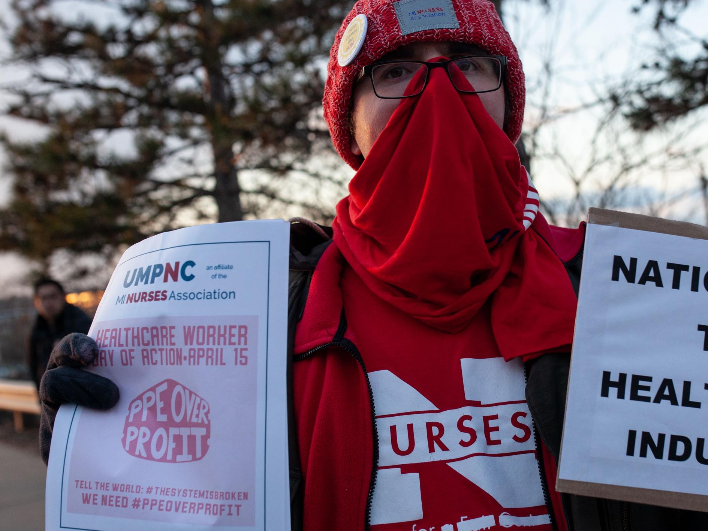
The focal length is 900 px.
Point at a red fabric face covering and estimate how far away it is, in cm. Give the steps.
Location: (455, 226)
Edges: (390, 119), (536, 352)
Span in the image = √((536 − 390)² + (352 − 119)²) = 275 px
Real span ≈ 25.1 cm
Distance from the camera = focal length × real span / span in the image = 900 × 25.1 / 275 = 82.1 cm
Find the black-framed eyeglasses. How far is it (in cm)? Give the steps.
Location: (457, 72)
Edges: (361, 74), (503, 69)
Span in the image = √((503 − 361)² + (74 − 69)²) = 142 px
Real span ≈ 13.8 cm
Distance from the camera = focal length × real span / span in the image = 900 × 13.8 / 142 = 87.5 cm
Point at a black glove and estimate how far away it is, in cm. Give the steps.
Location: (71, 383)
Edges: (44, 462), (89, 337)
Span in the image = √((89 − 44)² + (462 − 337)²) = 133 px
Real span ≈ 11.1 cm
Distance from the camera = focal length × real span / span in the image = 900 × 11.1 / 133 = 75.1 cm
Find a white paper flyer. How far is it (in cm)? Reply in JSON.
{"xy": [184, 409], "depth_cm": 74.8}
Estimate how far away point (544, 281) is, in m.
0.81
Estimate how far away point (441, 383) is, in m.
0.78
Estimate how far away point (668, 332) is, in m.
0.73
